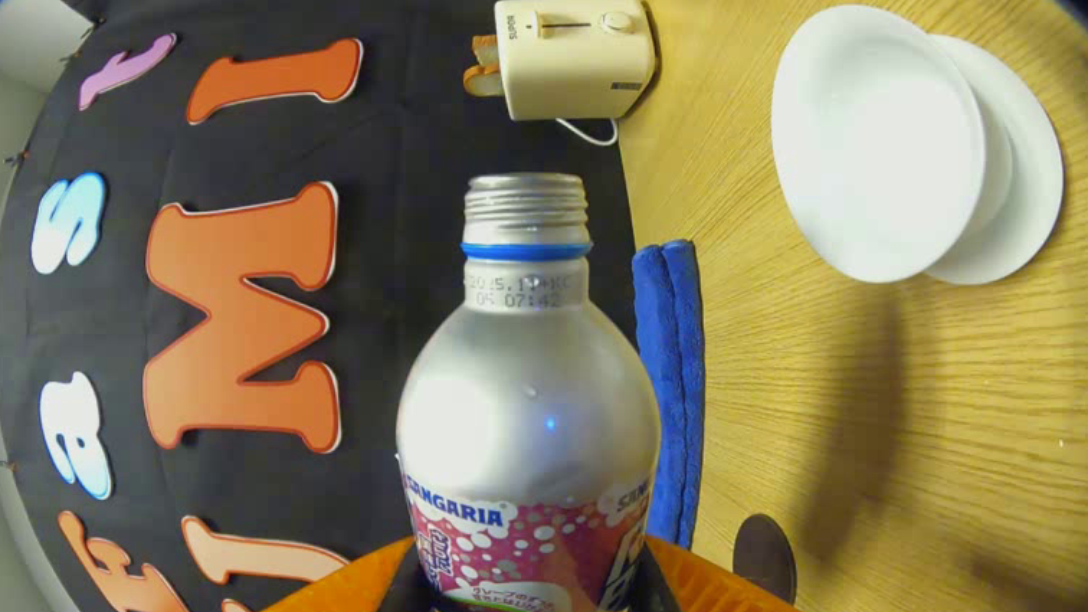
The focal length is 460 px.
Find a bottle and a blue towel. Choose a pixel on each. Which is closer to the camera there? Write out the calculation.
Bottle: pixel (530, 422), depth ≈ 8.6 cm
Blue towel: pixel (671, 340), depth ≈ 38.5 cm
Depths: 8.6 < 38.5
Closer: bottle
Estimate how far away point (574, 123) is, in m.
0.546
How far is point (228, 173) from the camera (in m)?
0.498
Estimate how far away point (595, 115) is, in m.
0.468
